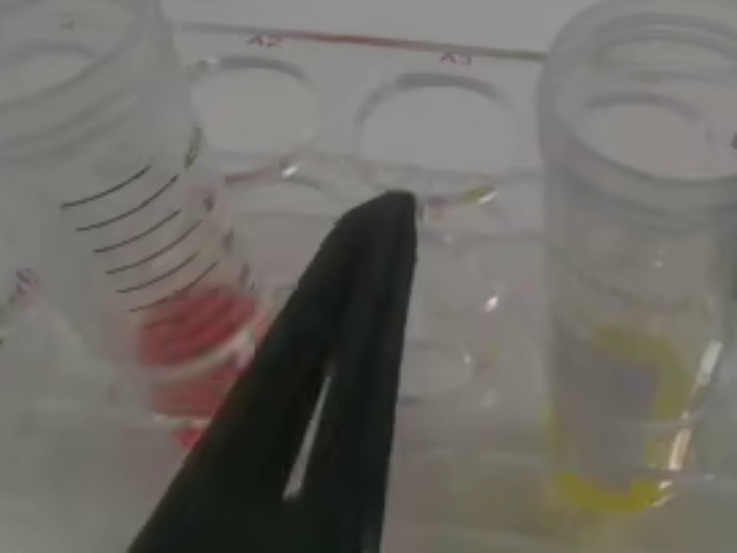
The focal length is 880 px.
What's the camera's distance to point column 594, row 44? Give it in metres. 0.119 m
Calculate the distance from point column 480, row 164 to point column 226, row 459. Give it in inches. 6.4 in
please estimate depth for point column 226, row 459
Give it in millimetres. 94 mm
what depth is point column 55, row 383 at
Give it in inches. 8.5 in
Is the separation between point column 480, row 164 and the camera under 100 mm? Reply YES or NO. NO
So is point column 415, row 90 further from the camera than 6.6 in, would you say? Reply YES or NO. YES
